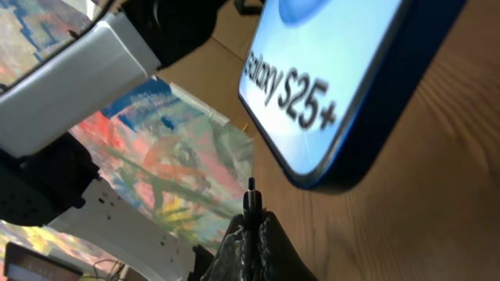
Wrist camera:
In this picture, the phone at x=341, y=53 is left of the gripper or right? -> right
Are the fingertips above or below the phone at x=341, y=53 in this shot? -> below
